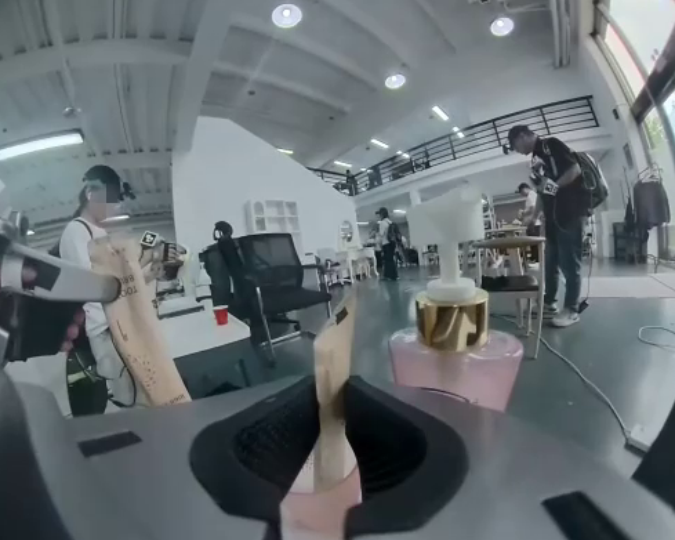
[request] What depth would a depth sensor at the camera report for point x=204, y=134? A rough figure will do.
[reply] 2.9 metres
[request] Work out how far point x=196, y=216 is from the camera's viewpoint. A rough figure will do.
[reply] 2.7 metres
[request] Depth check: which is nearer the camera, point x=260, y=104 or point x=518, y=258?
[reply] point x=518, y=258
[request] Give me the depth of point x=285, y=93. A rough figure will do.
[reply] 5.1 metres
